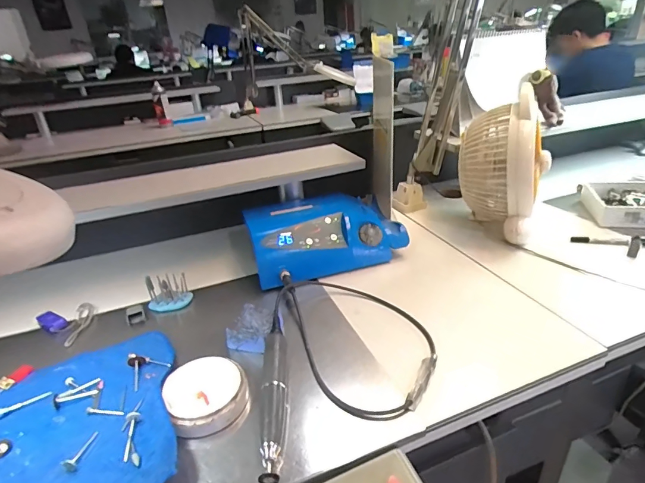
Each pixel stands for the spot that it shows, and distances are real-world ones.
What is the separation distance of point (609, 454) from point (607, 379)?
0.981 meters

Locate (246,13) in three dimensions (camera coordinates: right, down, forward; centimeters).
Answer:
(-40.4, -120.6, 211.8)

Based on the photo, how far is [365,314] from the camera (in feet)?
1.816

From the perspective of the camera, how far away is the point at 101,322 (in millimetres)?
589

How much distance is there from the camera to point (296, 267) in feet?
2.081

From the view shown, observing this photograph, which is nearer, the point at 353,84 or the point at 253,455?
the point at 253,455

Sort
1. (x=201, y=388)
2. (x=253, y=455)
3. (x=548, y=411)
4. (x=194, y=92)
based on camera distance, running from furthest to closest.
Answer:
1. (x=194, y=92)
2. (x=548, y=411)
3. (x=201, y=388)
4. (x=253, y=455)

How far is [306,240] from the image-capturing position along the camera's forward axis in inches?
25.23

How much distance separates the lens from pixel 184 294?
0.614 meters

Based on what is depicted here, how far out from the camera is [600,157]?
1.175 metres

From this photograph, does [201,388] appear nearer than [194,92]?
Yes

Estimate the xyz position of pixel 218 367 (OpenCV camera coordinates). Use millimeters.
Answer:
(-117, 142, 453)

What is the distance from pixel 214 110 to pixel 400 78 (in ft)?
4.039

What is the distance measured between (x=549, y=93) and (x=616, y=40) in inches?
73.92

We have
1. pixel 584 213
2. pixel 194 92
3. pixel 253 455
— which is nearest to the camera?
pixel 253 455

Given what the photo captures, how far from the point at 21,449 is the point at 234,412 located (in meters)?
0.210

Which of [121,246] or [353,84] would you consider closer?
[121,246]

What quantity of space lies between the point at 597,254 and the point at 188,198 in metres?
0.691

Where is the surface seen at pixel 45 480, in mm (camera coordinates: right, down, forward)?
(-252, 218, 365)

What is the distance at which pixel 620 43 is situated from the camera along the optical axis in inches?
86.02

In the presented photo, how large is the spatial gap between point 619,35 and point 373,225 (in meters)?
2.456

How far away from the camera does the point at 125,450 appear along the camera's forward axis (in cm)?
38.2

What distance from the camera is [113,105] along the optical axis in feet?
7.061
